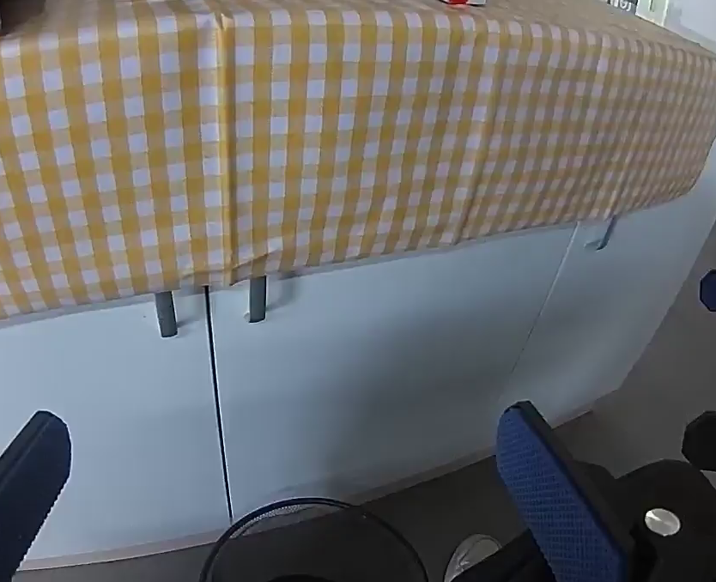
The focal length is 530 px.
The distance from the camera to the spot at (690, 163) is 56 centimeters.
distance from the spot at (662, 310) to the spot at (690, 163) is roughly 40 centimeters
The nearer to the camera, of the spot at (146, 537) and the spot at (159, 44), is the spot at (159, 44).
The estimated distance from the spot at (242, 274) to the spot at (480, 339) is 35 centimeters.
